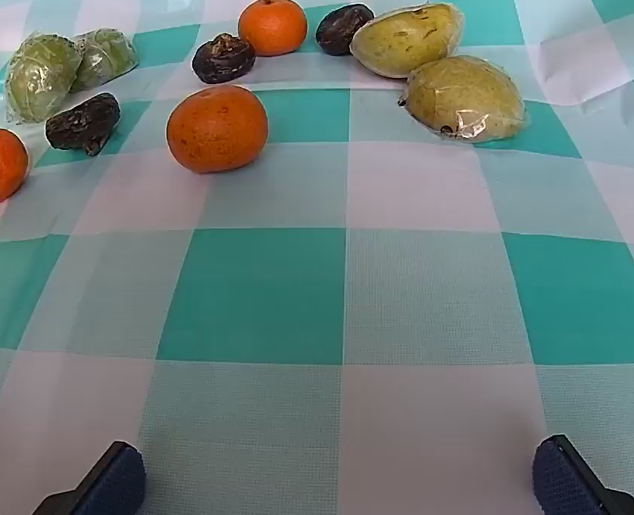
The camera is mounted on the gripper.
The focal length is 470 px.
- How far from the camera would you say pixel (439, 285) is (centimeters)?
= 14.8
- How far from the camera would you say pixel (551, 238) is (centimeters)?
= 16.1
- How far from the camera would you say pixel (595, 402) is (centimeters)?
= 11.5
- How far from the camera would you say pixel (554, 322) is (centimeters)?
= 13.5
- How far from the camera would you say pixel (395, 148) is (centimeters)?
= 20.3
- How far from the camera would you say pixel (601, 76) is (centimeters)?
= 22.0
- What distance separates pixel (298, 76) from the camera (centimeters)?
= 26.0
